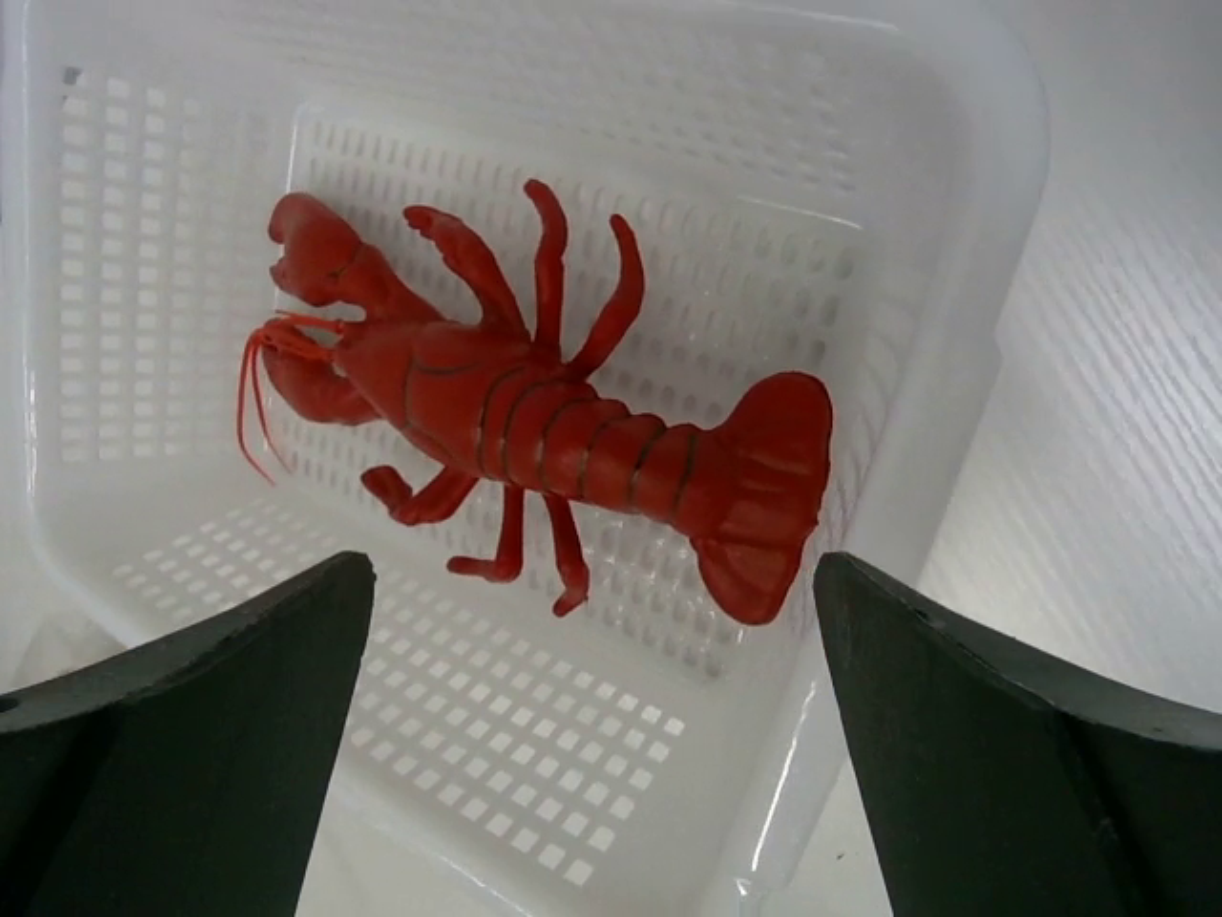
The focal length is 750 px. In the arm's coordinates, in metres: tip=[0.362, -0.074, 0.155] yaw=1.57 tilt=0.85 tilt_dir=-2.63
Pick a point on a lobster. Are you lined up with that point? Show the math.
Lobster: pixel (514, 428)
Where the gripper would land, going straight down: (736, 494)
Error right in the picture ≈ -0.066 m
Error up in the picture ≈ 0.017 m
Picture right, in the arm's axes = (cos(yaw), sin(yaw)) = (cos(1.57), sin(1.57)) = (0.001, 1.000)
Picture up, in the arm's axes = (-sin(yaw), cos(yaw)) = (-1.000, 0.001)
Move = error right · picture right + error up · picture up = -0.066 · (0.001, 1.000) + 0.017 · (-1.000, 0.001) = (-0.017, -0.066) m
Goal = tip + move = (0.362, -0.074) + (-0.017, -0.066) = (0.345, -0.140) m
Distance to move = √((-0.017)² + (-0.066)²) = 0.068 m
Lined up (within 0.02 m)? 0.068 ≥ 0.02, so no
